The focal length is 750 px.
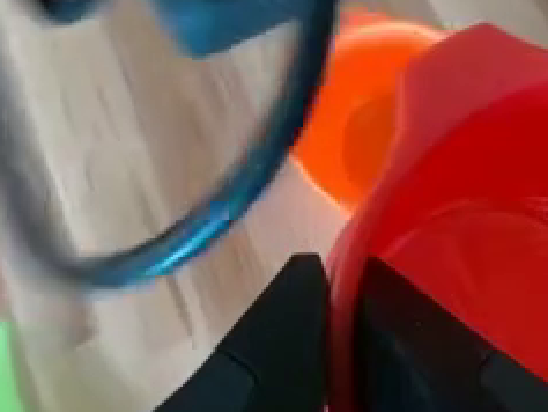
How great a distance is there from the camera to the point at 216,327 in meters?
0.369

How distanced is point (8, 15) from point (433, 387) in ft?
1.426

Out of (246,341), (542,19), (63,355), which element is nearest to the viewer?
(246,341)

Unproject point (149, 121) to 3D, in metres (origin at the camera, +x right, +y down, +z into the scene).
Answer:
(-0.068, -0.046, 0.404)

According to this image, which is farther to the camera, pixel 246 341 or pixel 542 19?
pixel 542 19

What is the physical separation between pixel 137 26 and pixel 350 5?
0.121 metres

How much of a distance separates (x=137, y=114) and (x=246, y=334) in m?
0.341

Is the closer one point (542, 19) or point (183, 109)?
point (542, 19)

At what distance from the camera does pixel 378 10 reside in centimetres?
38.3

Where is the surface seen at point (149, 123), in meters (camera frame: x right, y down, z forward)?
(-0.067, -0.045, 0.403)

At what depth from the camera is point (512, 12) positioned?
0.365 metres

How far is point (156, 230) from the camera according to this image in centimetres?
38.8

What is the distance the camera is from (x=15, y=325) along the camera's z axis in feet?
1.304

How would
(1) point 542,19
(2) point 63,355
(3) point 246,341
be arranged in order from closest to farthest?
(3) point 246,341 → (1) point 542,19 → (2) point 63,355

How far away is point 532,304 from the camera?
13.8cm

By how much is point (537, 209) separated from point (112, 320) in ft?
0.934

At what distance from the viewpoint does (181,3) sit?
6.99 inches

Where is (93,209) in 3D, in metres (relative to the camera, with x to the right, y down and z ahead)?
(-0.096, 0.002, 0.400)

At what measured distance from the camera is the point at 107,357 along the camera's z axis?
38.0 centimetres

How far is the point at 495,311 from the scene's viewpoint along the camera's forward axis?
0.137 metres

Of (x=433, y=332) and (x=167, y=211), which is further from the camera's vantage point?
(x=167, y=211)

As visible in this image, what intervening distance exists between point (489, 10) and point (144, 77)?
0.185 meters
